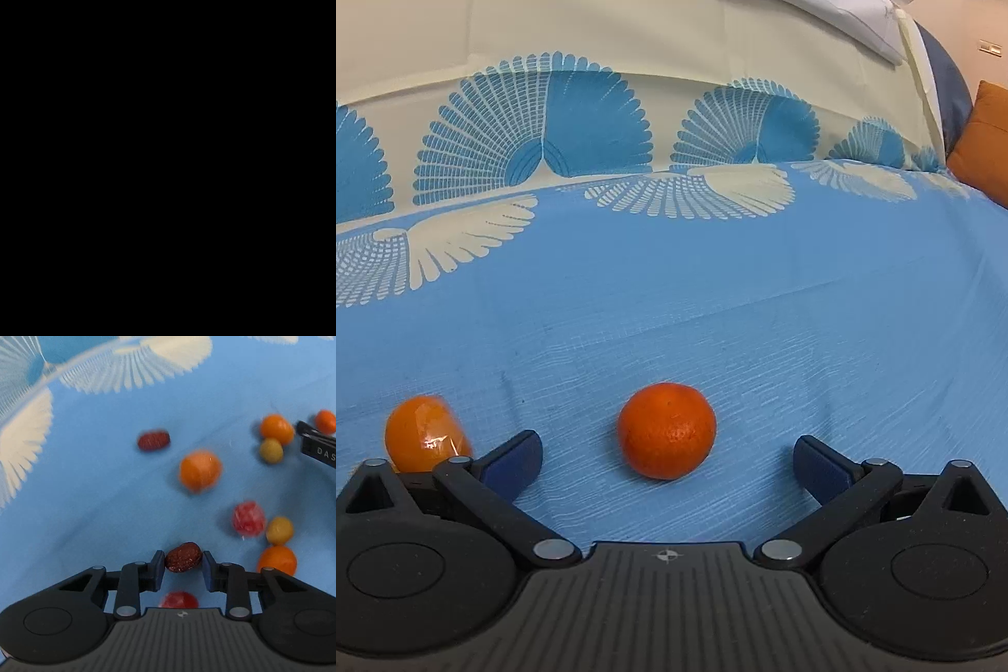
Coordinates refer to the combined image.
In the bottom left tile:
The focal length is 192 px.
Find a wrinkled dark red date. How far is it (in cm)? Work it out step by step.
Pixel: (184, 557)
Endpoints: (177, 546), (189, 570)
Apparent span = √((189 - 177)² + (570 - 546)²) = 27 px
Physical span ≈ 2.0 cm
Depth = focal length × physical span / apparent span = 192 × 2.0 / 27 = 14.2 cm
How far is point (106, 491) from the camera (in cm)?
17.7
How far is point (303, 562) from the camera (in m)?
0.156
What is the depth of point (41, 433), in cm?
19.9
